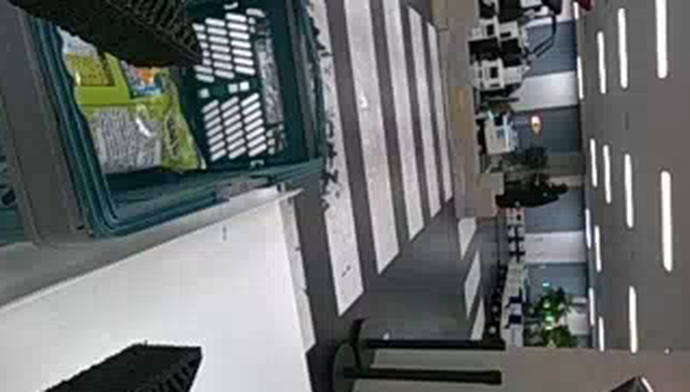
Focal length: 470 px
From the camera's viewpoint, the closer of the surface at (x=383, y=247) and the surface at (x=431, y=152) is the surface at (x=383, y=247).
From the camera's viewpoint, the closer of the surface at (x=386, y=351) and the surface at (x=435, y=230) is the surface at (x=386, y=351).
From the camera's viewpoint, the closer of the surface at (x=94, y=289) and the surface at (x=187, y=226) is the surface at (x=94, y=289).
